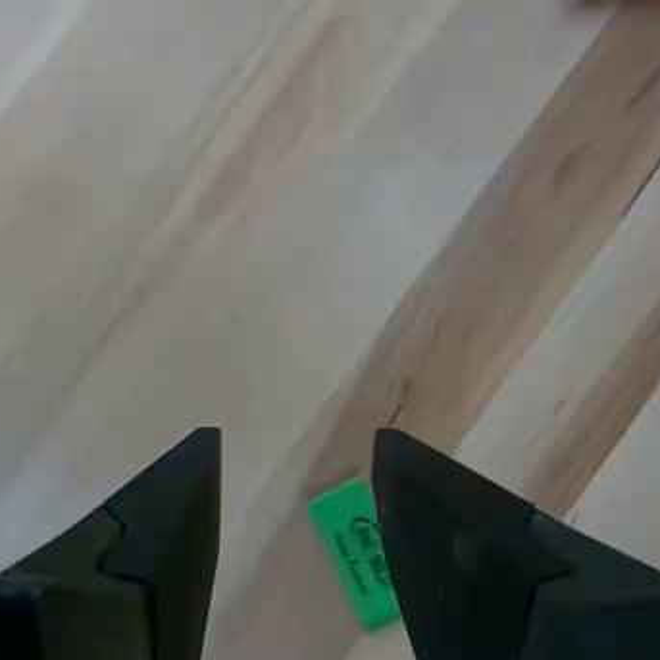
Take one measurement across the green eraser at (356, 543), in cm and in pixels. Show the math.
Actual size ≈ 4.7 cm
Opposite edges: (334, 487), (389, 623)
Size in pixels = √((389 - 334)² + (623 - 487)²) = 147 px
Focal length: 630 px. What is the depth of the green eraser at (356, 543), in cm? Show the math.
Depth = focal length · actual size / size in pixels = 630 · 4.7 / 147 = 20.1 cm
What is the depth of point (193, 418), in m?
0.194
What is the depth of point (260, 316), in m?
0.195
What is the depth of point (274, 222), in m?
0.196
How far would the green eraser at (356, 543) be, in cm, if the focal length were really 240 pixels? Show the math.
Depth = focal length · actual size / size in pixels = 240 · 4.7 / 147 = 7.7 cm
